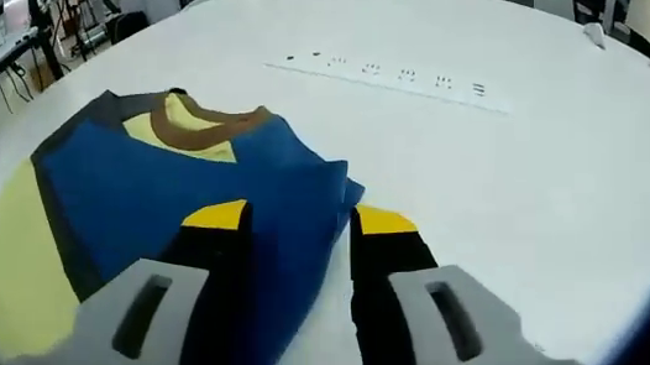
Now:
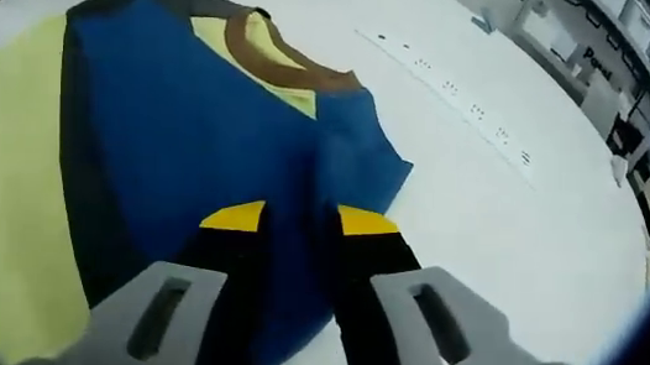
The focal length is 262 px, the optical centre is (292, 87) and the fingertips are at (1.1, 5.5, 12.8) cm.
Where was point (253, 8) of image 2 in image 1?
[169, 90]
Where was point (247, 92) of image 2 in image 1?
[180, 165]
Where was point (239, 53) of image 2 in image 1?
[166, 136]
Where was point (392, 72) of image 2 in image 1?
[307, 85]
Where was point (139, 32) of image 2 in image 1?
[88, 153]
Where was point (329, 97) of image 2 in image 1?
[244, 139]
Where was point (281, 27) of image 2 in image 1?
[196, 97]
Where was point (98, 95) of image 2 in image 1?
[76, 214]
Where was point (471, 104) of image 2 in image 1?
[398, 71]
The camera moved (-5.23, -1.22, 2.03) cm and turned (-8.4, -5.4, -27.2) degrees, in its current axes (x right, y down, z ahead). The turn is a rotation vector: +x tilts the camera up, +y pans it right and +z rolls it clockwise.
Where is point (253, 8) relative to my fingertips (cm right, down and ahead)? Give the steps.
Match in image 1: (169, 90)
Lens distortion: too large to triangulate
Depth by eye: about 26.2 cm
Right of the camera: about -4.0 cm
Down from the camera: about -8.2 cm
From the fingertips = (right, down, depth) - fingertips = (-4.0, -8.2, 26.2) - (1.1, 5.5, 12.8) = (-5.1, -13.7, 13.4) cm
Would closing now pinch that exact spot? no
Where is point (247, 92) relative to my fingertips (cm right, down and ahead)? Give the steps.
Match in image 1: (180, 165)
Lens distortion: too large to triangulate
Depth by eye: about 17.7 cm
Right of the camera = (x - centre x) * depth / focal length = (247 - 292) * 17.7 / 262 = -3.0 cm
Down from the camera = (y - centre y) * depth / focal length = (92 - 87) * 17.7 / 262 = 0.3 cm
From the fingertips = (right, down, depth) - fingertips = (-3.0, 0.3, 17.7) - (1.1, 5.5, 12.8) = (-4.1, -5.2, 4.9) cm
Would closing now pinch that exact spot? no
